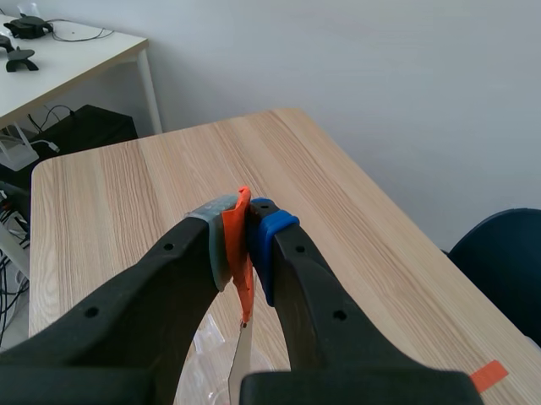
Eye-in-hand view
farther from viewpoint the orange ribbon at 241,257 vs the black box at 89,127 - the black box
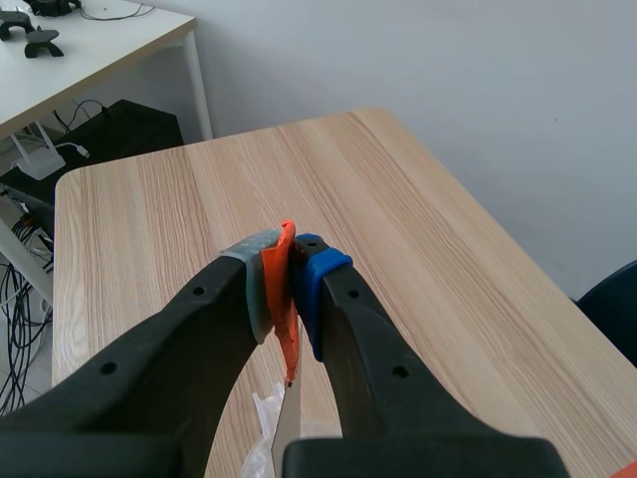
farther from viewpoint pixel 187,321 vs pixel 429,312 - pixel 429,312
